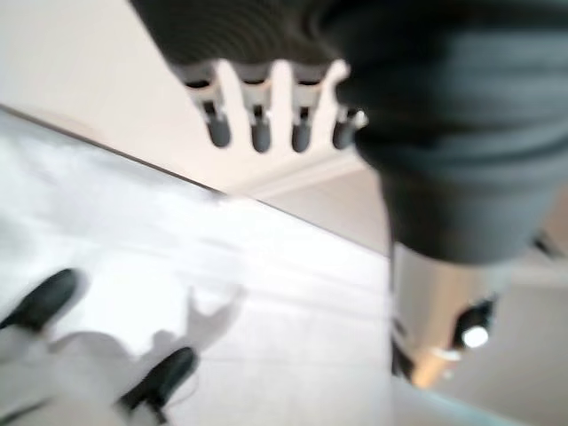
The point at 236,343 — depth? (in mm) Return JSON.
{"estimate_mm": 745}
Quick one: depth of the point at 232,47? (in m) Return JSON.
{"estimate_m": 0.071}
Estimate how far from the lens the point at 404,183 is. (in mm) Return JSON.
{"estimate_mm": 66}
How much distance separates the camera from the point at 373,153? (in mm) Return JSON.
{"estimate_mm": 68}
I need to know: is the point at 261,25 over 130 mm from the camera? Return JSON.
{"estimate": false}
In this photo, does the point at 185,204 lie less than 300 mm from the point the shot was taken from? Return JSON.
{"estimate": false}
